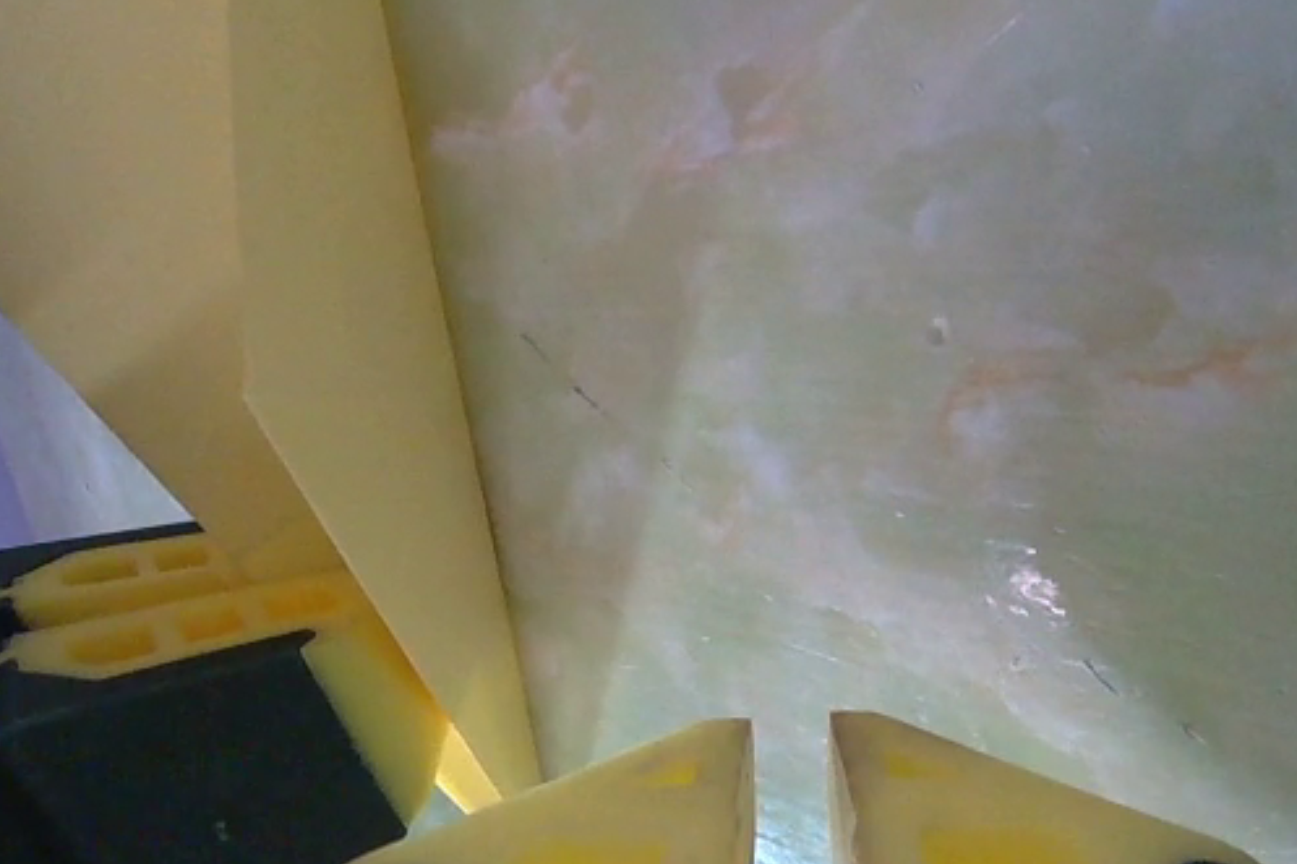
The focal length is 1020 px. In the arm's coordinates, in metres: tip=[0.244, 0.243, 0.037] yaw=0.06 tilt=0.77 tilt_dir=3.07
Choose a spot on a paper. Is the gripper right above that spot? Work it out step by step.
Paper: at (290, 366)
Spot straight below the gripper: (951, 644)
Offset right in the image ≈ -0.083 m
Offset up in the image ≈ 0.022 m
Image right, in the arm's axes = (cos(yaw), sin(yaw)) = (cos(0.06), sin(0.06)) = (0.998, 0.060)
Image up, in the arm's axes = (-sin(yaw), cos(yaw)) = (-0.060, 0.998)
Move = offset right × image right + offset up × image up = -0.083 × (0.998, 0.060) + 0.022 × (-0.060, 0.998) = (-0.084, 0.017) m
New position = tip + move = (0.244, 0.243) + (-0.084, 0.017) = (0.160, 0.260) m
Distance to move = √((-0.084)² + 0.017²) = 0.086 m
Lined up (within 0.02 m)? 0.086 ≥ 0.02, so no
